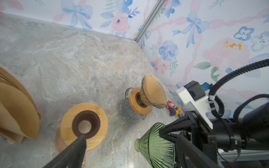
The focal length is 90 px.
Judging by eye, the orange carafe at column 84, row 123 is 0.234 m from the camera.
The spot at column 163, row 50 sits 0.750 m from the camera.
The real-world distance between the orange carafe at column 84, row 123 and the spot at column 188, row 154 is approximately 0.232 m.
Of the spot at column 121, row 134 and the spot at column 21, row 135, nearest the camera position is the spot at column 21, row 135.
From the spot at column 207, row 32 to the spot at column 21, row 135 it is 0.863 m.
